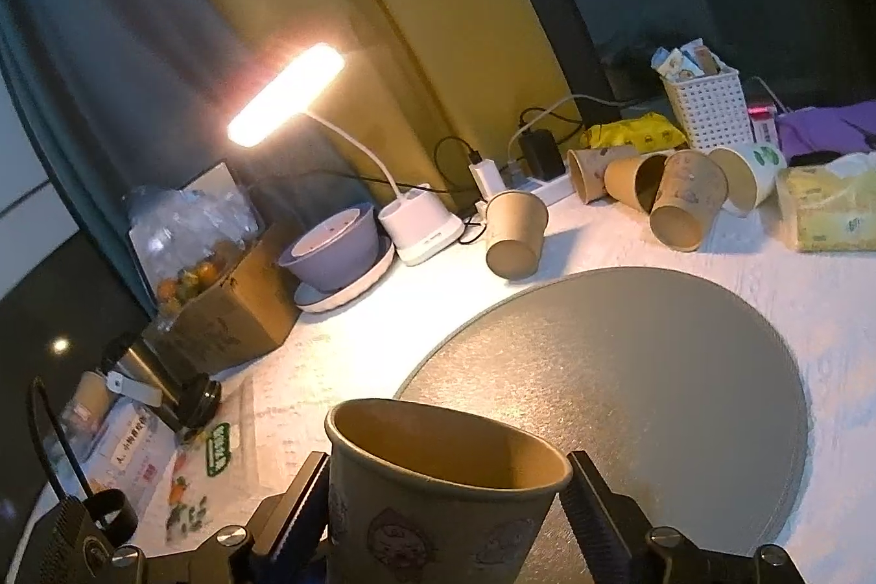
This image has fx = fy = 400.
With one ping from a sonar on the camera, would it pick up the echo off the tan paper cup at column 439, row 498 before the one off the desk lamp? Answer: Yes
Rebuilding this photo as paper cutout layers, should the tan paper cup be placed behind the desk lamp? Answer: No
